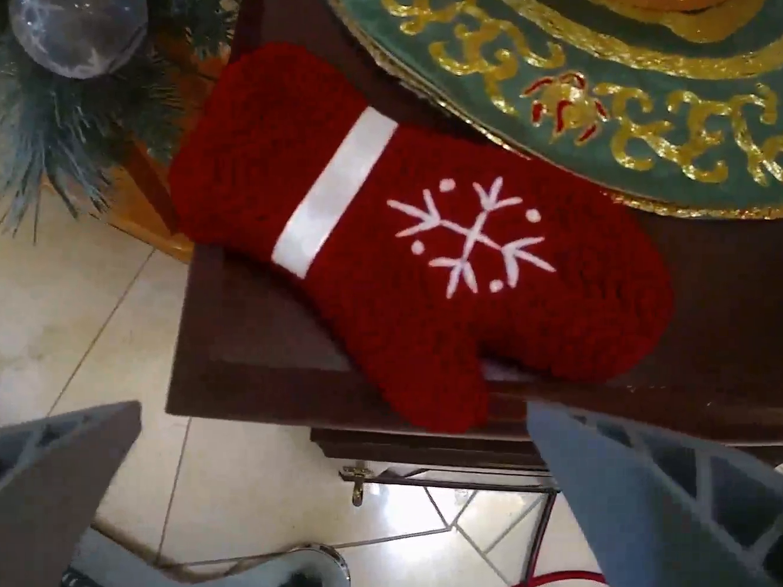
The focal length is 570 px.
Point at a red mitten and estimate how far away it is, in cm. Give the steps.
Location: (434, 246)
Opposite edges: (192, 131), (622, 370)
Apparent size = sqrt((622 - 192)^2 + (370 - 131)^2) = 492 px
Real size ≈ 11.9 cm
Depth = focal length * real size / apparent size = 570 * 11.9 / 492 = 13.8 cm
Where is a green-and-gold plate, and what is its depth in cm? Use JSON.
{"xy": [779, 101], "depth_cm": 16.6}
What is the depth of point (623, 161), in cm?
16.0
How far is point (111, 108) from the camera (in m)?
0.372
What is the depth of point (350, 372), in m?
0.147
